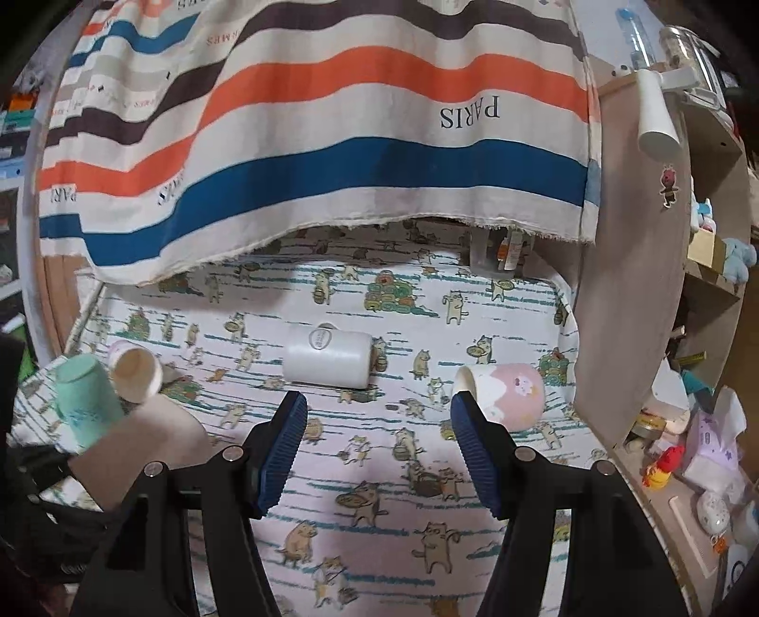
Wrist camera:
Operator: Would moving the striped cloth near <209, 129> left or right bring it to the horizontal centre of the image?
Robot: right
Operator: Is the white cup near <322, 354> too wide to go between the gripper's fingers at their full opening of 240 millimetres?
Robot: no
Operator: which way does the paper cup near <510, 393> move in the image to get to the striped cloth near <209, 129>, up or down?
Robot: up
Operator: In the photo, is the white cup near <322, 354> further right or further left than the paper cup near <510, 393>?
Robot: left
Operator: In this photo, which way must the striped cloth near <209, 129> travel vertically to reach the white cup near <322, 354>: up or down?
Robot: down
